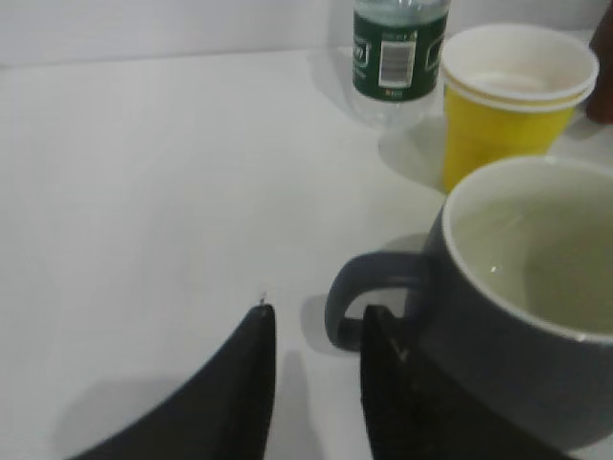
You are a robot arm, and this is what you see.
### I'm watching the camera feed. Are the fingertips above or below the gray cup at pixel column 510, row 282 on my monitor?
below

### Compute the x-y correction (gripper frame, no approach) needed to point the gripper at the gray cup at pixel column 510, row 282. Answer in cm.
right by 9.2 cm, down by 3.4 cm

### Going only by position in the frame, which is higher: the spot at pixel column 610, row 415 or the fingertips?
the fingertips

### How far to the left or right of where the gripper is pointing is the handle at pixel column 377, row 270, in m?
right by 0.022 m

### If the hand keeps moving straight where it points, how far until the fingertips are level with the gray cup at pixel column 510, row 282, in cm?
about 9.7 cm

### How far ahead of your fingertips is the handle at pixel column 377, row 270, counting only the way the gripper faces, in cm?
about 5.1 cm

